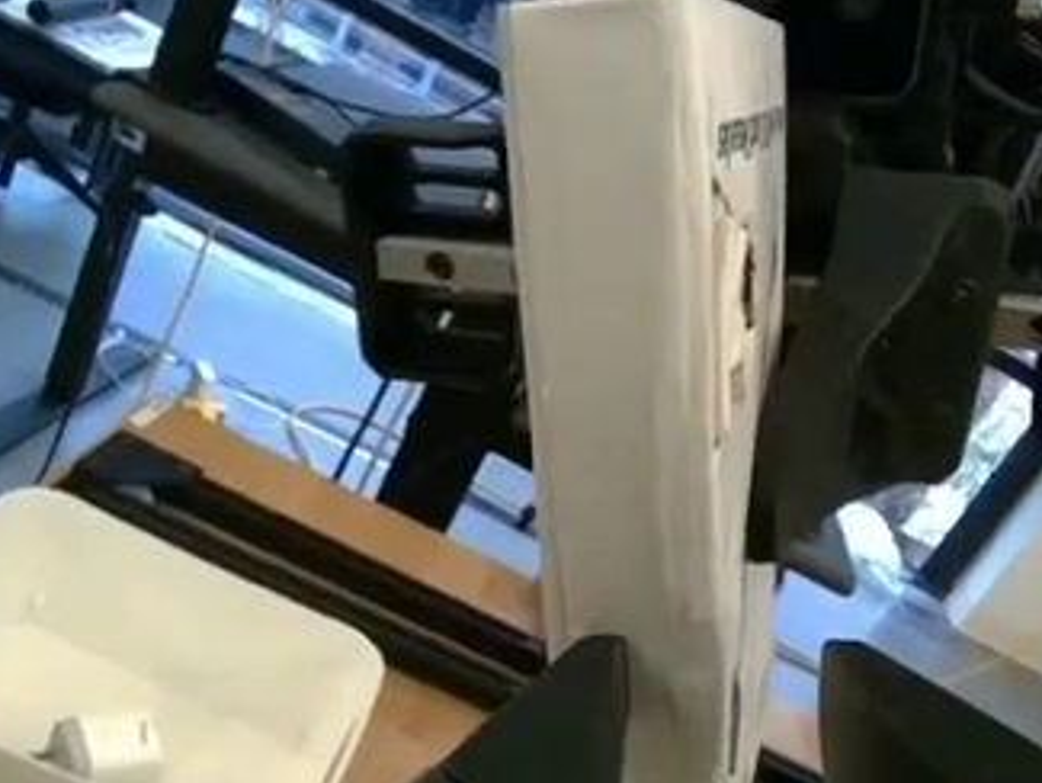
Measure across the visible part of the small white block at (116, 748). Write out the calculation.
Actual span ≈ 4.6 cm
Opposite edges: (62, 723), (161, 769)
Span in the image = sqrt((161 - 62)^2 + (769 - 723)^2) = 109 px
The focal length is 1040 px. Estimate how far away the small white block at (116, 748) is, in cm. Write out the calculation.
Distance = focal length * actual span / span in the image = 1040 * 4.6 / 109 = 43.9 cm
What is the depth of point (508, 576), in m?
0.796
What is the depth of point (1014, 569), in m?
3.057
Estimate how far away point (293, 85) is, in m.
0.995
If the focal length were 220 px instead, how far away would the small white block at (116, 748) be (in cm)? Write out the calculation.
Distance = focal length * actual span / span in the image = 220 * 4.6 / 109 = 9.3 cm
